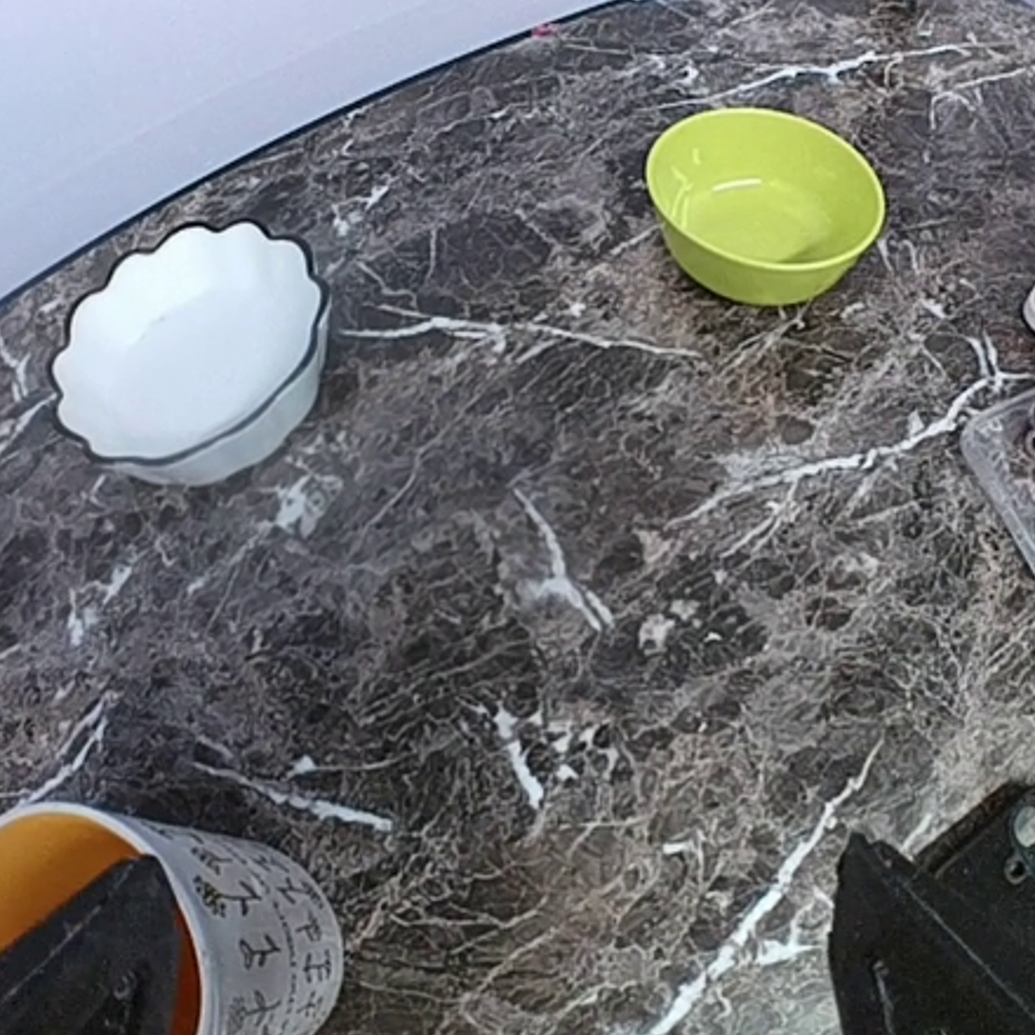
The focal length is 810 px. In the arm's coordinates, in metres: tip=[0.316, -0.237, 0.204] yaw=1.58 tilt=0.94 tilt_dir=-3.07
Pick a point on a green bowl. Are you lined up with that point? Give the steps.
Green bowl: at (770, 205)
Where the gripper would land if lowered straight down: (552, 901)
Gap right in the image ≈ 0.128 m
Gap up in the image ≈ 0.309 m
Image right, in the arm's axes = (cos(yaw), sin(yaw)) = (cos(1.58), sin(1.58)) = (-0.009, 1.000)
Image up, in the arm's axes = (-sin(yaw), cos(yaw)) = (-1.000, -0.009)
Move = gap right × image right + gap up × image up = 0.128 × (-0.009, 1.000) + 0.309 × (-1.000, -0.009) = (-0.310, 0.125) m
Goal = tip + move = (0.316, -0.237) + (-0.310, 0.125) = (0.006, -0.112) m
Length of the move = √((-0.310)² + 0.125²) = 0.334 m
Lined up (within 0.02 m)? 0.334 ≥ 0.02, so no
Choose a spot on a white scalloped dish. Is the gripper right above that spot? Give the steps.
White scalloped dish: at (189, 365)
Where the gripper would land if lowered straight down: (552, 901)
Gap right in the image ≈ -0.168 m
Gap up in the image ≈ 0.241 m
Image right, in the arm's axes = (cos(yaw), sin(yaw)) = (cos(1.58), sin(1.58)) = (-0.009, 1.000)
Image up, in the arm's axes = (-sin(yaw), cos(yaw)) = (-1.000, -0.009)
Move = gap right × image right + gap up × image up = -0.168 × (-0.009, 1.000) + 0.241 × (-1.000, -0.009) = (-0.239, -0.170) m
Goal = tip + move = (0.316, -0.237) + (-0.239, -0.170) = (0.077, -0.407) m
Length of the move = √((-0.239)² + (-0.170)²) = 0.293 m
Lined up (within 0.02 m)? 0.293 ≥ 0.02, so no
